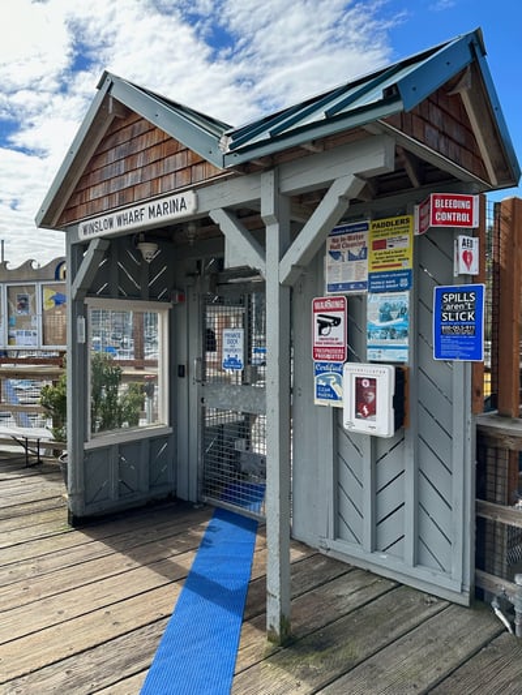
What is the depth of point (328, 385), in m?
3.412
